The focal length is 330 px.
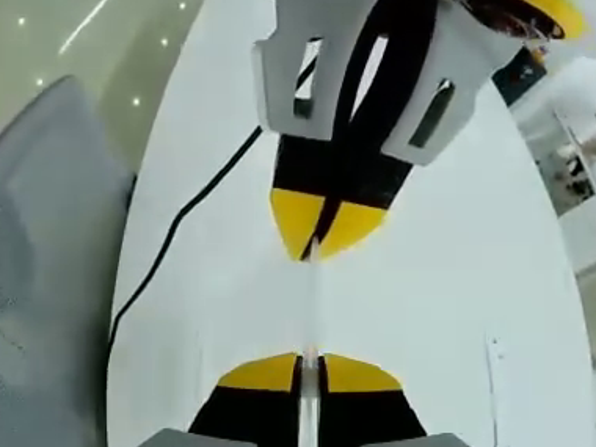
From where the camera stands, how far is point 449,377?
0.435 m

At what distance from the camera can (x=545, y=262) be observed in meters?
0.721

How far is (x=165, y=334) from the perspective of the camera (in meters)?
0.311

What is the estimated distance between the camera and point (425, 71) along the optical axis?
95 millimetres

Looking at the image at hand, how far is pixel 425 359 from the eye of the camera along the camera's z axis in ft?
1.419

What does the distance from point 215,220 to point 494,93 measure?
1295 millimetres

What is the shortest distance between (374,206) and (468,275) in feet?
1.679

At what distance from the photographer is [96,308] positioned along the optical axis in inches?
11.84

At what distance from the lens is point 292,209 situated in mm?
135

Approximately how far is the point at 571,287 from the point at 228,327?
1013 mm

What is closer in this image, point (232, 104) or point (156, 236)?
point (156, 236)

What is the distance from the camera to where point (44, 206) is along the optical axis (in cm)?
24.5

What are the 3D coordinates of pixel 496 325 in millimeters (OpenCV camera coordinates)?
(373, 202, 530)

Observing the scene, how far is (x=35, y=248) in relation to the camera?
0.231 metres

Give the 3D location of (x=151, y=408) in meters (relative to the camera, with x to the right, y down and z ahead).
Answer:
(-0.146, 0.187, 0.271)

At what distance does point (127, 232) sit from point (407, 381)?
401 millimetres

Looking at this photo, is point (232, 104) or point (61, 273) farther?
point (232, 104)

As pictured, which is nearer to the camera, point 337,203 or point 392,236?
point 337,203

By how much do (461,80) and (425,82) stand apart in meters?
0.014

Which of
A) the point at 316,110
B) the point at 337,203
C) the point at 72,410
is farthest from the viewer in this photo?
the point at 72,410

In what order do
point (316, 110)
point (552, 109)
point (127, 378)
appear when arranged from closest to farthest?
1. point (316, 110)
2. point (127, 378)
3. point (552, 109)

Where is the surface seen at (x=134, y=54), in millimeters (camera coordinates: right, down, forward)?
(-1072, -1066, 1745)

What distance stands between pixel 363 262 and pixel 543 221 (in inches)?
29.69
